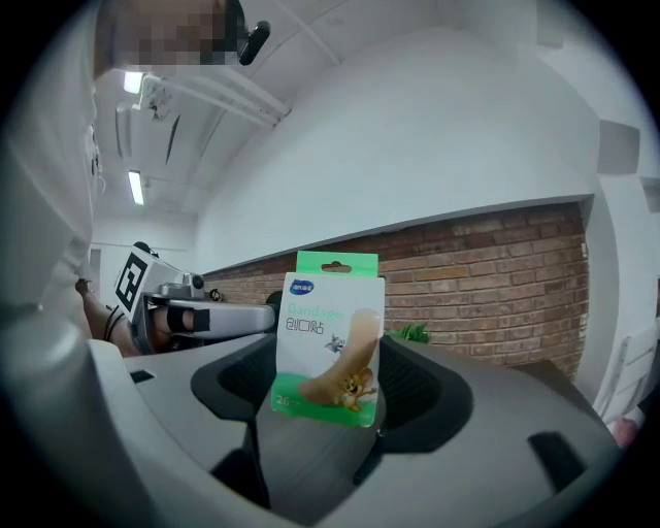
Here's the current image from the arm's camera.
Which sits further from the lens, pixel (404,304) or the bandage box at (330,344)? Pixel (404,304).
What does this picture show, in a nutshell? A wide-angle view of a gripper holding a green and white pack of bandages in a white room with a partly brick wall.
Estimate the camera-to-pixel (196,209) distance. Around 123.3 inches.
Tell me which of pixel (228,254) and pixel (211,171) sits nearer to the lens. Pixel (228,254).
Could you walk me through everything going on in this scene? A small green and white bandage package with a cartoon mouse on it is held upright between dark gripper fingers. Behind it are a brick lower wall with a plain white wall above, and a bit of green foliage. On the left, a person in white is partly visible near another device bearing a black and white square marker, under ceiling lights.
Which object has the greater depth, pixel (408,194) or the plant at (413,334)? Pixel (408,194).
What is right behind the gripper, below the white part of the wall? A brick wall section
